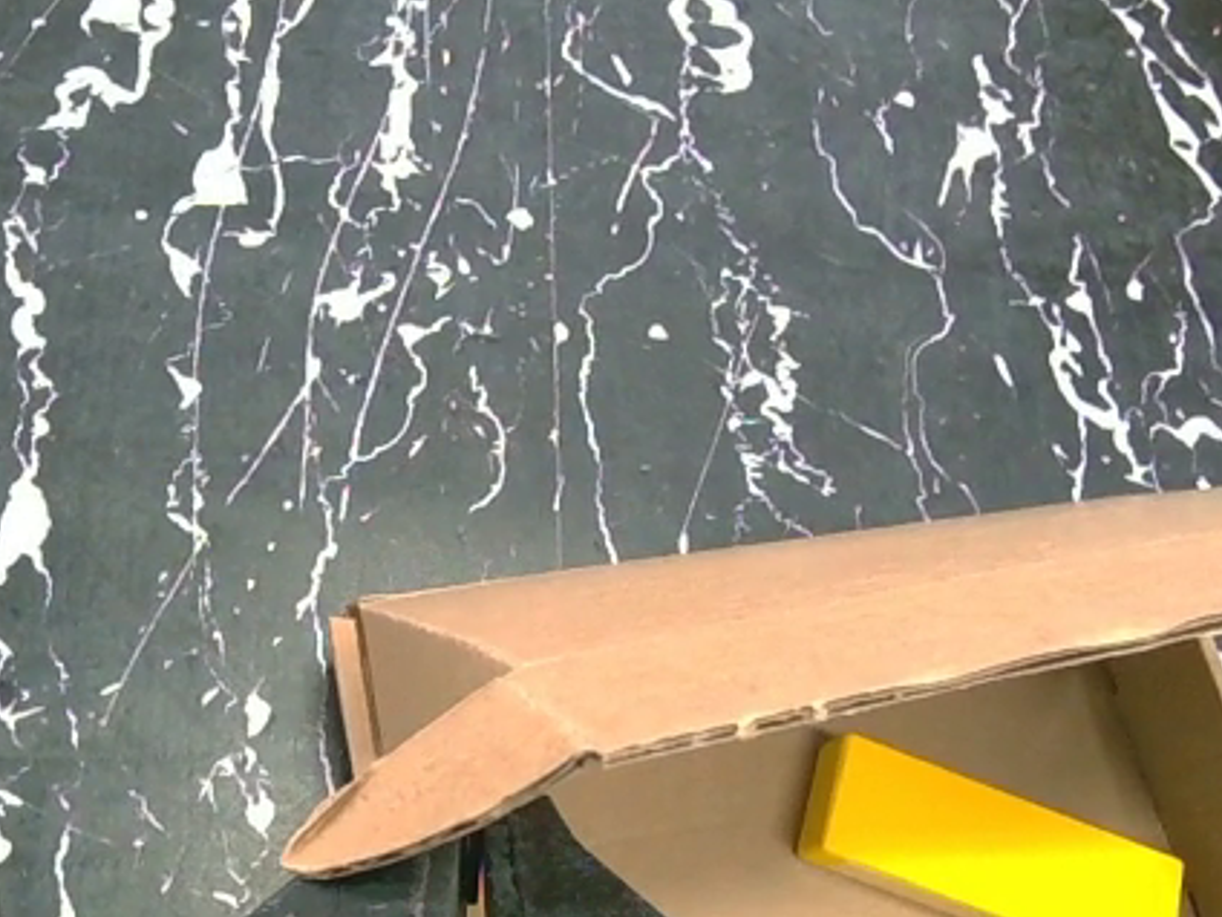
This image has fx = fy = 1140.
need width of the yellow block
2.8 cm
Along whichever side is longest, how long is the yellow block?
9.0 cm
